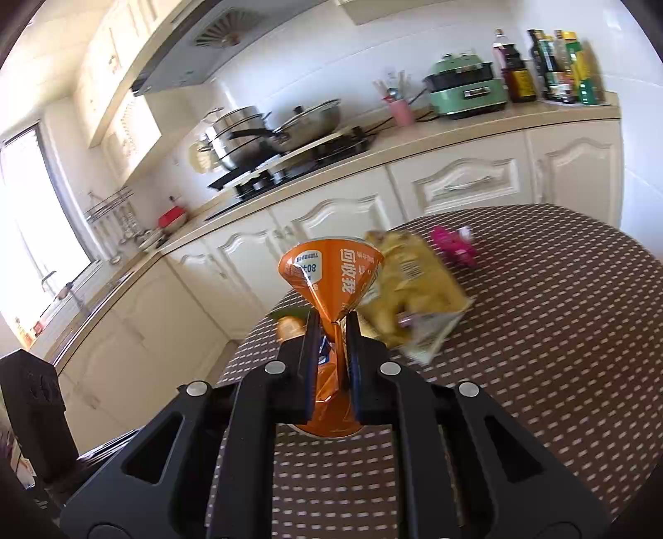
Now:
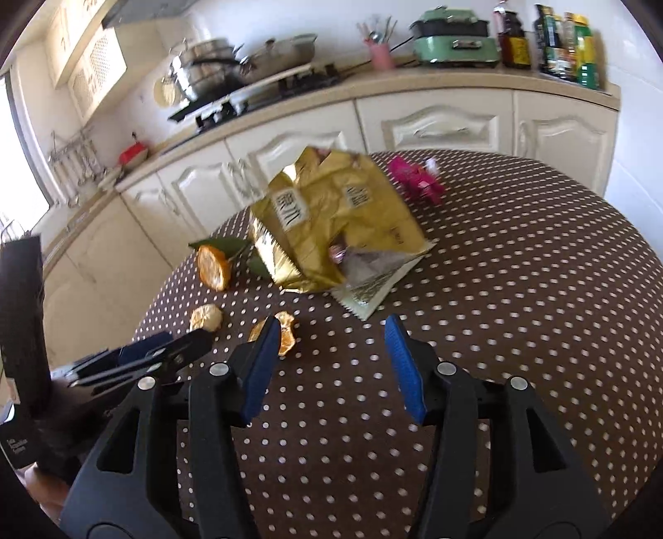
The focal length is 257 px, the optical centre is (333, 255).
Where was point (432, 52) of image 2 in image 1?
[447, 105]
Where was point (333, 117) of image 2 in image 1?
[368, 182]
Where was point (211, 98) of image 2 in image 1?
[248, 167]
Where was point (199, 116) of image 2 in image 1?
[238, 184]
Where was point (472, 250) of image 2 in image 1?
[502, 300]
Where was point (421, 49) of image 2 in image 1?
[437, 103]
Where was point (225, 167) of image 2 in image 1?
[271, 234]
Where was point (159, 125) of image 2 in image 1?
[197, 190]
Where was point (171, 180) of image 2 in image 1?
[217, 245]
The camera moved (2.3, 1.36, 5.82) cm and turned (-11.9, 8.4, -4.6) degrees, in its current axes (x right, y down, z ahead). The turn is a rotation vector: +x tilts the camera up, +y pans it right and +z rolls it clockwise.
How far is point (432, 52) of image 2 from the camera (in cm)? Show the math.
Same point in image 1: (447, 105)
Lens distortion: too large to triangulate
Estimated depth ≈ 50.9 cm
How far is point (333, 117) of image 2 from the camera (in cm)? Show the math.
Same point in image 1: (368, 182)
Lens distortion: too large to triangulate
Estimated depth ≈ 58.3 cm
